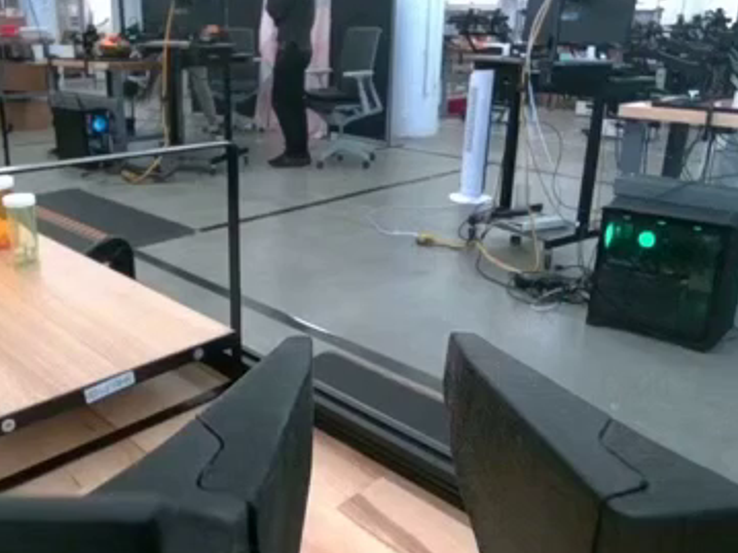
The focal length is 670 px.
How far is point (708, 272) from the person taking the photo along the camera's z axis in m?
2.501

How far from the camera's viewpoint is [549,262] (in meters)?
3.354

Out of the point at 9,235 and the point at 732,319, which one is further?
the point at 732,319

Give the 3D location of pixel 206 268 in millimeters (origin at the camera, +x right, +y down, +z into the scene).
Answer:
(-744, -38, 2998)

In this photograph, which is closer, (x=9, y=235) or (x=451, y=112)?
(x=9, y=235)

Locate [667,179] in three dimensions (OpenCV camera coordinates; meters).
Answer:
(1.248, -0.410, 2.900)

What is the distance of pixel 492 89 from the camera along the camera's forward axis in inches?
139.14

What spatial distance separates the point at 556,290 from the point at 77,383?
2890 millimetres

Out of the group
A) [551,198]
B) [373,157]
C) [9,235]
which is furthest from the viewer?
[373,157]

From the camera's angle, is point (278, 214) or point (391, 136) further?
point (391, 136)

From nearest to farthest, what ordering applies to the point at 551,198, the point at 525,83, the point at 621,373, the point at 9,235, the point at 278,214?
the point at 9,235, the point at 621,373, the point at 525,83, the point at 551,198, the point at 278,214

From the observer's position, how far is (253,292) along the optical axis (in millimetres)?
2901

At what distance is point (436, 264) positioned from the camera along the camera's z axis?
3.366 metres

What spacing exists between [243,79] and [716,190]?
3.080 metres

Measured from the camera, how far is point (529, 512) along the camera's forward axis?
2.93 inches

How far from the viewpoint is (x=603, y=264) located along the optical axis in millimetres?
2720

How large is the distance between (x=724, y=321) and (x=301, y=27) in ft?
10.521

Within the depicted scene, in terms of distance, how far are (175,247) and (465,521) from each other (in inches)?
119.59

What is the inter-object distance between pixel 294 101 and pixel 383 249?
69.85 inches

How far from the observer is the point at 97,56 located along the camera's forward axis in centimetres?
424.9

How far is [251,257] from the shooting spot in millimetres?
3328

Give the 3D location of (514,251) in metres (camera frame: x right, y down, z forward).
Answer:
(0.750, -0.132, 3.555)

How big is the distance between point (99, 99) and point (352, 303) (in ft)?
7.969
